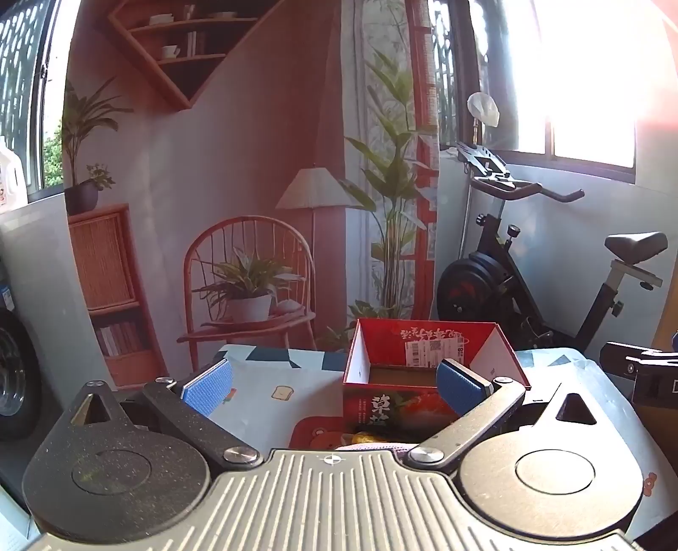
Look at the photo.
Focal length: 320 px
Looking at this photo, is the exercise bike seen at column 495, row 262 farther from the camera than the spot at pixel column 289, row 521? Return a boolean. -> True
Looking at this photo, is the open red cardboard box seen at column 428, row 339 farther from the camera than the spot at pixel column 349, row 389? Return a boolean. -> True
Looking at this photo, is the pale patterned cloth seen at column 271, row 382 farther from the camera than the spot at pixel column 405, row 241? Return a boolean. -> False
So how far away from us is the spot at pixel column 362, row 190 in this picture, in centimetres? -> Approx. 100.1 centimetres
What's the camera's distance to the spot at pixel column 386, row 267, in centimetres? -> Approx. 113.0 centimetres
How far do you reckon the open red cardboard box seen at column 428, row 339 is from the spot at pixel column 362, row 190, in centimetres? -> Approx. 56.1 centimetres
